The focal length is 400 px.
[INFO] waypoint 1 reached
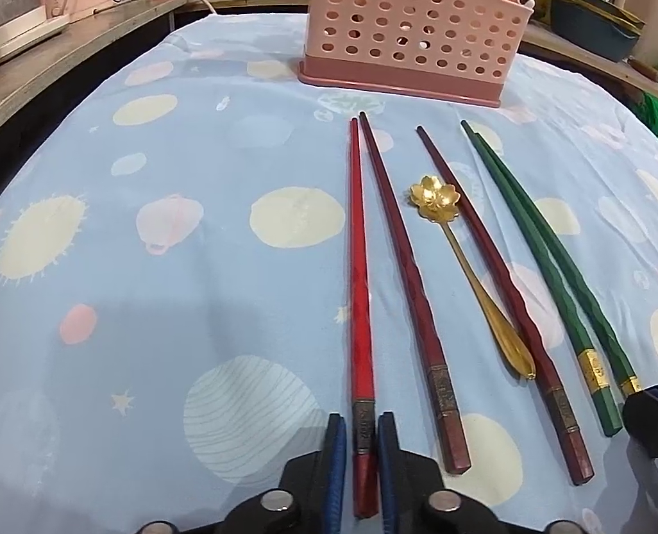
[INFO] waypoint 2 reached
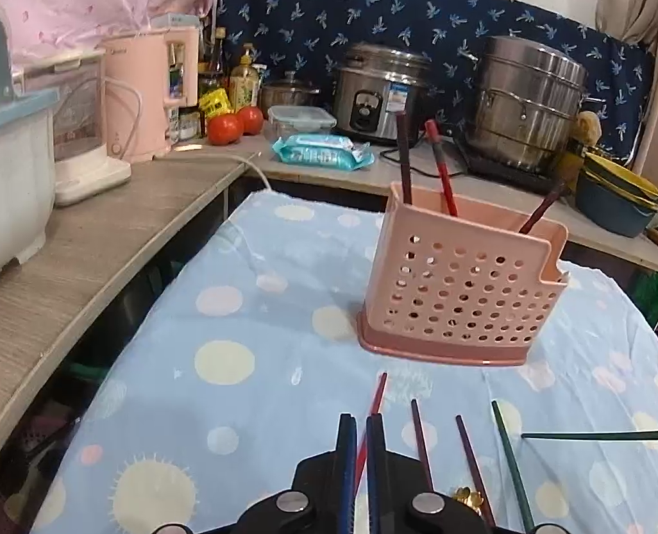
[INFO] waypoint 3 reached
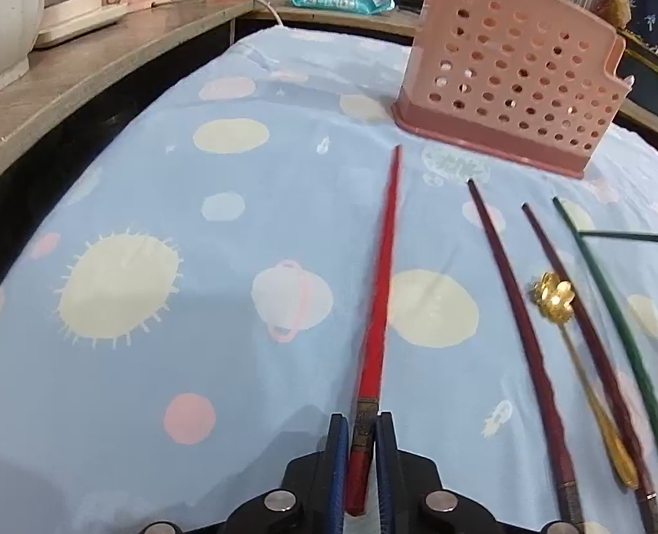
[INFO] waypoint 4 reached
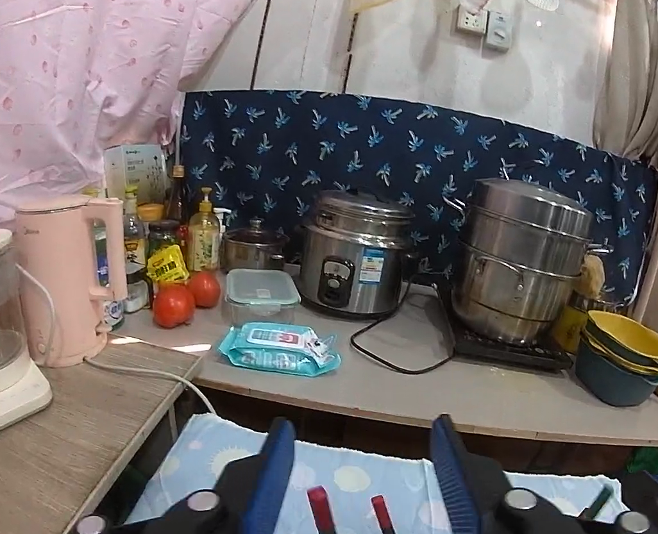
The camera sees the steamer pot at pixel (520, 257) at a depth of 70 centimeters.
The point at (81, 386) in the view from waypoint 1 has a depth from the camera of 13 centimeters.
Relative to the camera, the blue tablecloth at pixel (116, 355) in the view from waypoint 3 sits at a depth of 14 centimeters.
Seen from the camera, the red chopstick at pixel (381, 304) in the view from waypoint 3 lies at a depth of 17 centimeters.
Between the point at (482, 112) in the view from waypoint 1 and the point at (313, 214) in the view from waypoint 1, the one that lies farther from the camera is the point at (482, 112) in the view from waypoint 1.
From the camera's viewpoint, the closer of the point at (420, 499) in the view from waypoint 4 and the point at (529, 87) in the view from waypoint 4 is the point at (420, 499) in the view from waypoint 4.
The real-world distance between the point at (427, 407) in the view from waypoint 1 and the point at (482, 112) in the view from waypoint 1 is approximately 27 centimeters.
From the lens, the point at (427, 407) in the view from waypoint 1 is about 13 centimeters away.
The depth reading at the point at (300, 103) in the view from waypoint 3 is 30 centimeters.
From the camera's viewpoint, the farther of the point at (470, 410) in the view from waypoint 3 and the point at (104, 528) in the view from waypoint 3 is the point at (470, 410) in the view from waypoint 3.
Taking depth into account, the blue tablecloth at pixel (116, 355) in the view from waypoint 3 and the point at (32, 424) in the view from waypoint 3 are 5 centimeters apart.
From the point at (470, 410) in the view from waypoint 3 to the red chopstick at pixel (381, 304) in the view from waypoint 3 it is 6 centimeters.
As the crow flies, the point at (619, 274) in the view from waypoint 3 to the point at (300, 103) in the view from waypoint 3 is 27 centimeters.
